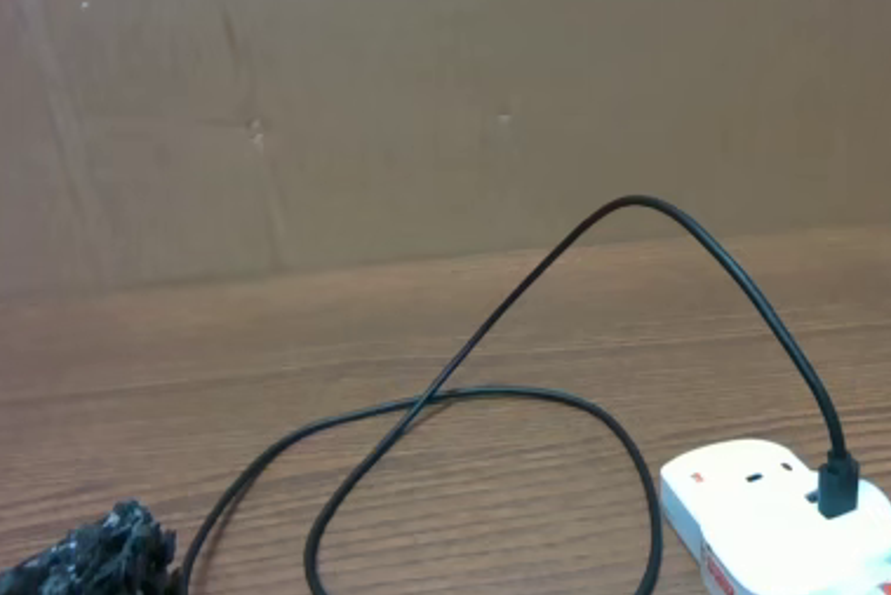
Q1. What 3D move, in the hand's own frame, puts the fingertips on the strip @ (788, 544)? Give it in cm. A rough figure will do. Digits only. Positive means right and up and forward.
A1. 8, -12, 13

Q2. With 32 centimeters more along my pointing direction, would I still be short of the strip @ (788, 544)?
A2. no

